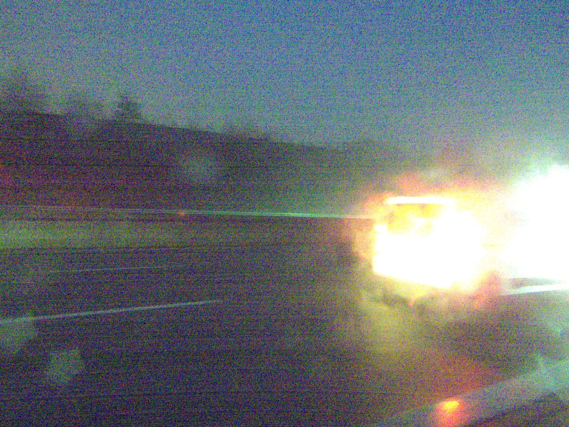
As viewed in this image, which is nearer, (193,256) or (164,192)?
(193,256)

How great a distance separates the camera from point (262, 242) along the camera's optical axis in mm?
15786

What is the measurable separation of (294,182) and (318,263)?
145 ft

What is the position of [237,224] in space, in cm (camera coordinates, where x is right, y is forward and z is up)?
(-210, 1548, -46)

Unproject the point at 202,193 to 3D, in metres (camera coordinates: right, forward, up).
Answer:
(-10.09, 42.80, 2.38)

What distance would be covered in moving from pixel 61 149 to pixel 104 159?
26.3ft

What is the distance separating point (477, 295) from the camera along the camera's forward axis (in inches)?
208

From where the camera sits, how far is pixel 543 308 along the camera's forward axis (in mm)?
5872

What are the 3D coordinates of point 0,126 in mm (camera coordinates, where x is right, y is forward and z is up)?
(-33777, 40832, 9999)

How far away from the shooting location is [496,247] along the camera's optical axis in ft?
18.0

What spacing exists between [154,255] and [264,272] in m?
4.20

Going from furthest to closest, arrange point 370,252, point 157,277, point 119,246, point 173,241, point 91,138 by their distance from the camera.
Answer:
point 91,138 > point 173,241 > point 119,246 > point 157,277 > point 370,252

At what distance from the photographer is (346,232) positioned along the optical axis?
473 cm

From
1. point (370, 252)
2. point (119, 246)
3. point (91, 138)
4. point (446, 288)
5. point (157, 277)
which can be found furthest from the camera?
point (91, 138)

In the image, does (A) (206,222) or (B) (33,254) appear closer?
(B) (33,254)

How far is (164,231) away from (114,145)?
36.1 meters

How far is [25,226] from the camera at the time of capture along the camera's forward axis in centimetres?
1171

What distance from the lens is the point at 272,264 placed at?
9.41 m

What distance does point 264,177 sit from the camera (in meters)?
48.0

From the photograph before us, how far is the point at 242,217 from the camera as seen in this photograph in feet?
57.3

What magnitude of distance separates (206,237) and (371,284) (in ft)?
36.6

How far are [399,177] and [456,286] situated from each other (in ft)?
5.71

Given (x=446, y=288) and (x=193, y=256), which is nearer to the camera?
(x=446, y=288)
